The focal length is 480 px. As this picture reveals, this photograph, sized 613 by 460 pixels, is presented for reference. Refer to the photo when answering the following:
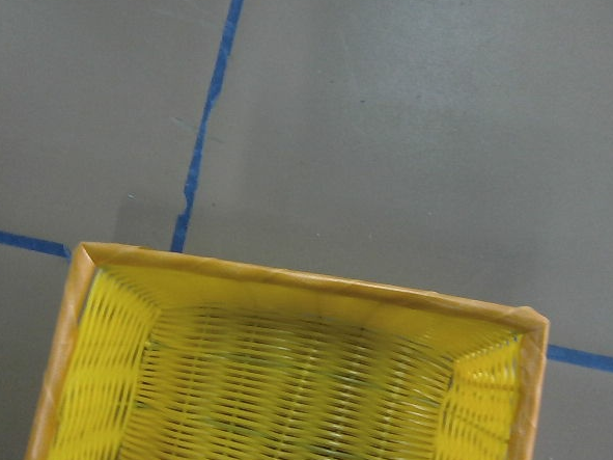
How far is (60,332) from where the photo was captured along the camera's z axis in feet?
0.970

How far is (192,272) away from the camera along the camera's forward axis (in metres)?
0.297

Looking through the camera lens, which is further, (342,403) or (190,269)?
(342,403)

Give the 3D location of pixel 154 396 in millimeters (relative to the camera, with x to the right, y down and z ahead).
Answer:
(-109, 119, 347)

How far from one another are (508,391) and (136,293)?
24.7 centimetres

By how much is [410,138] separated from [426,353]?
6.16 inches

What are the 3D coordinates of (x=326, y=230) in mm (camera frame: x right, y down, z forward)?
(15, 0, 358)

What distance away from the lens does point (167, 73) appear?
387 mm

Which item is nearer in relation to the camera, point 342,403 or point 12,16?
point 342,403

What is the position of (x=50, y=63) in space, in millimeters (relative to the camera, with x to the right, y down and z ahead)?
(-213, -138, 399)

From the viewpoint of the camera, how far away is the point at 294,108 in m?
0.372

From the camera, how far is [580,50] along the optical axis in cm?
35.3

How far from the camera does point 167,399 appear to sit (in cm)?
34.5

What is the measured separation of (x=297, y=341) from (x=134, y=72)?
251 mm

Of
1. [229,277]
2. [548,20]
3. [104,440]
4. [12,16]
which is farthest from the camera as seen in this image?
[12,16]

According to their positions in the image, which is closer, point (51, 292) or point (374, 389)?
point (374, 389)

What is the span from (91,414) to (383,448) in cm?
19.5

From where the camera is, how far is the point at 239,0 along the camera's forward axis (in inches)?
15.26

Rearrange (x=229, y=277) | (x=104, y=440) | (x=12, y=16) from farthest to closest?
(x=12, y=16), (x=104, y=440), (x=229, y=277)

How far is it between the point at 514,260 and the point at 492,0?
20.0cm

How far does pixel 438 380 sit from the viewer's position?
0.331 metres

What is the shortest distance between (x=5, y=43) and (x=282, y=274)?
0.326 metres

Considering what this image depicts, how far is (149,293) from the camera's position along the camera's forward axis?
13.16 inches
